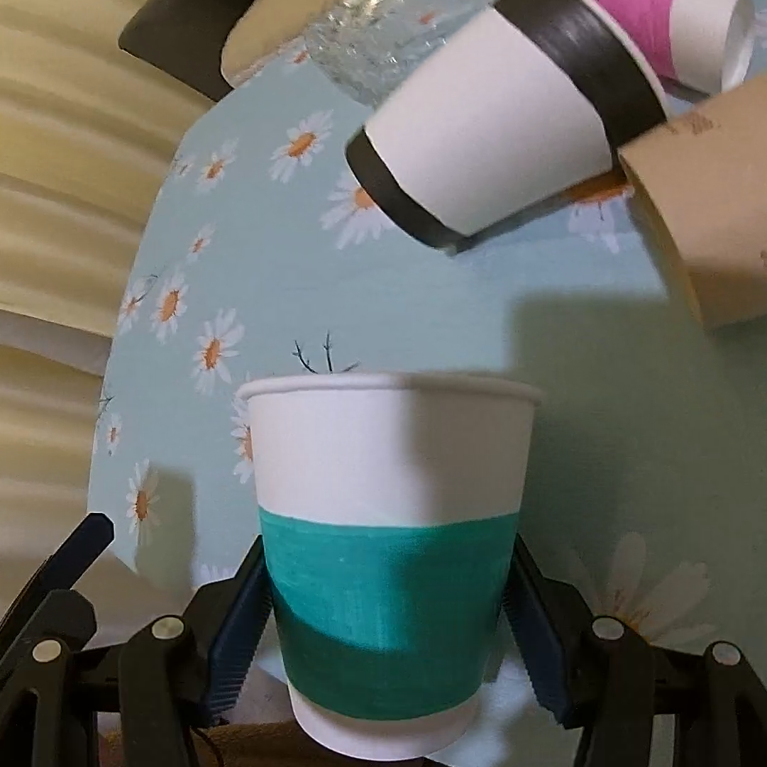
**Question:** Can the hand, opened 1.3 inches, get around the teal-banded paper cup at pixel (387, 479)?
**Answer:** No.

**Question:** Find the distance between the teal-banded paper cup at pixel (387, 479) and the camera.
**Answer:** About 3.0 inches.

